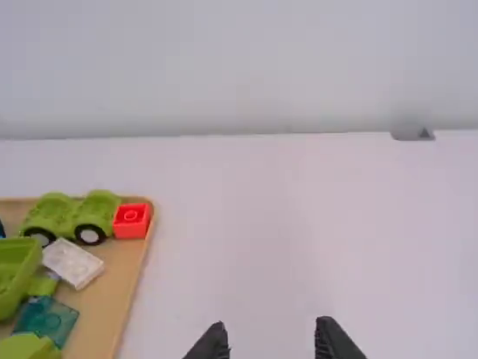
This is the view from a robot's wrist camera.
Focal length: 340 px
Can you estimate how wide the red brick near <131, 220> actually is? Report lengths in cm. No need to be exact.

4 centimetres

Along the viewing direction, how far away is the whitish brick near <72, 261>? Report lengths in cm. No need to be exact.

32 centimetres

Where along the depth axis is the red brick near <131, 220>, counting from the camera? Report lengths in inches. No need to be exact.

14 inches

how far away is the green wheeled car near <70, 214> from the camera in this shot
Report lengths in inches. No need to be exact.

14 inches

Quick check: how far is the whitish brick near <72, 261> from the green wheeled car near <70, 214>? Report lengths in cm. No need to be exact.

6 centimetres

